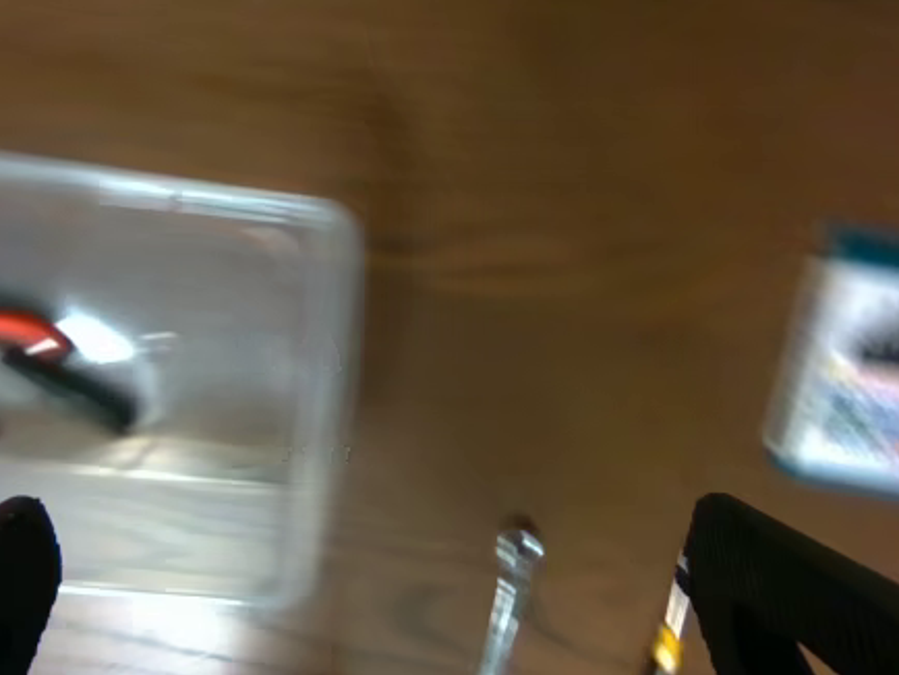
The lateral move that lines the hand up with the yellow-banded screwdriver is 7.6 in right.
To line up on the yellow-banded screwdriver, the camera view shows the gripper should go down.
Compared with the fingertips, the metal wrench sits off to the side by 3.5 in right.
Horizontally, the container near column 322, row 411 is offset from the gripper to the left.
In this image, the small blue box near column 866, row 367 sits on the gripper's right.
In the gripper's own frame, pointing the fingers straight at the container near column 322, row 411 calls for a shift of 0.9 in left and 5.8 in down.
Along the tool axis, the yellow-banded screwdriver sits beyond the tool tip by 8.8 in.
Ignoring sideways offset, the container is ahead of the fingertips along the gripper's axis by 10.1 in.
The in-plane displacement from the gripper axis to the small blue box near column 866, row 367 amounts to 11.3 in right and 4.7 in down.
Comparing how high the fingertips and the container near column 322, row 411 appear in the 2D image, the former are lower.
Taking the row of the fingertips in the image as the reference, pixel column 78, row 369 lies above it.
